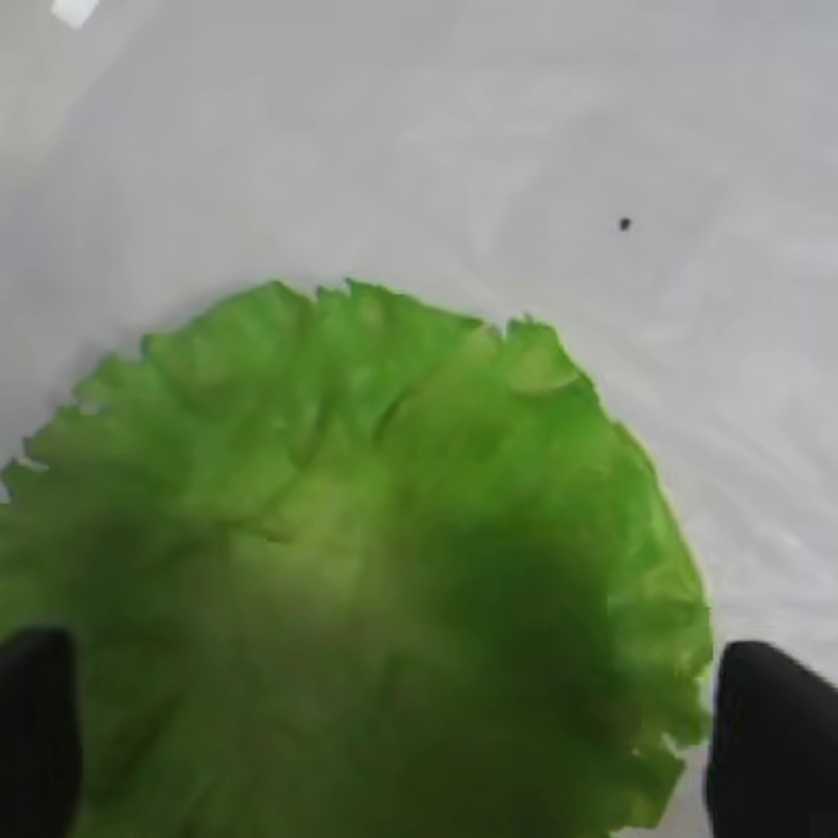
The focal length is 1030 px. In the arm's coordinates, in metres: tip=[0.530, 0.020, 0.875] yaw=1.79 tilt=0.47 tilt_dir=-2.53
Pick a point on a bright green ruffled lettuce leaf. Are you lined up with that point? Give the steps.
Bright green ruffled lettuce leaf: pixel (339, 657)
Where the gripper would land: (453, 649)
Error right in the picture ≈ -0.019 m
Error up in the picture ≈ -0.002 m
Picture right, in the arm's axes = (cos(yaw), sin(yaw)) = (cos(1.79), sin(1.79)) = (-0.217, 0.976)
Picture up, in the arm's axes = (-sin(yaw), cos(yaw)) = (-0.976, -0.217)
Move = error right · picture right + error up · picture up = -0.019 · (-0.217, 0.976) + (-0.002) · (-0.976, -0.217) = (0.006, -0.018) m
Goal = tip + move = (0.530, 0.020) + (0.006, -0.018) = (0.536, 0.002) m
Distance to move = √(0.006² + (-0.018)²) = 0.019 m
Lined up (within 0.02 m)? 0.019 < 0.02, so yes
